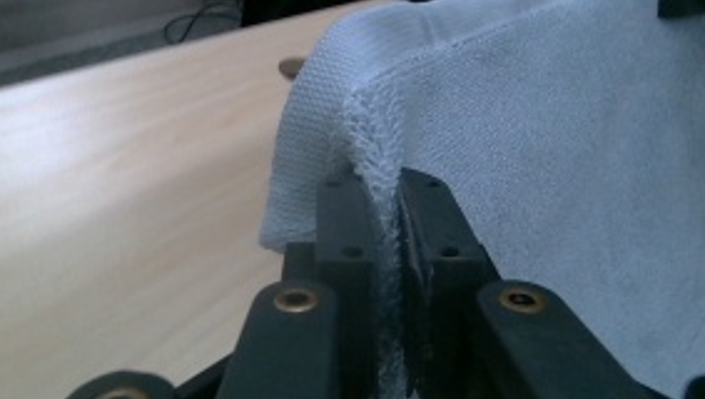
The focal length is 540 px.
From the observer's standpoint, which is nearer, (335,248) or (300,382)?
(300,382)

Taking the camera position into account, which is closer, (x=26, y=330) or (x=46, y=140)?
(x=26, y=330)

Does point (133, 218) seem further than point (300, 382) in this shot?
Yes

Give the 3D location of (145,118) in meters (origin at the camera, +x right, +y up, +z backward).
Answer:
(-0.149, 0.058, -0.379)

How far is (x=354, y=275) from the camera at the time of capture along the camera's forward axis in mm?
79

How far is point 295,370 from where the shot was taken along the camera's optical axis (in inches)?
2.36

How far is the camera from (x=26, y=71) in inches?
55.27

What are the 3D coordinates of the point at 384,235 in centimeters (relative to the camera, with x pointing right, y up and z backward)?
(0.6, -0.7, -10.2)

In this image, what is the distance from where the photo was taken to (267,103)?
0.432 meters

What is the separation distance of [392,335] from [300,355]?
3.6 centimetres

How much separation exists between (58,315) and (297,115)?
0.197 m

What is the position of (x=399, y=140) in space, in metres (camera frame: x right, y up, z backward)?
(0.011, 0.014, -0.131)

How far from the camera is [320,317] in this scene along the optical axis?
2.72 inches

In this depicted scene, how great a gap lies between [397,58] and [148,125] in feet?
0.903

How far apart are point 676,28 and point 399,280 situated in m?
0.272

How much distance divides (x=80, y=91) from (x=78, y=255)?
0.157 m

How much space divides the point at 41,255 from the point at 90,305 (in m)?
0.043

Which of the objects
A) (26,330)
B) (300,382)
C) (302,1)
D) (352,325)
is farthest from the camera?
(302,1)

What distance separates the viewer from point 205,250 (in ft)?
1.011

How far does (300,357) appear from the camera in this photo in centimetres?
6.2

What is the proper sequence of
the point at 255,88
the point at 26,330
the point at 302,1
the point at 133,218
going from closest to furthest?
the point at 26,330 → the point at 133,218 → the point at 255,88 → the point at 302,1

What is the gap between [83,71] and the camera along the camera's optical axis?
0.402m

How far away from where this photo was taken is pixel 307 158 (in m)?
0.127
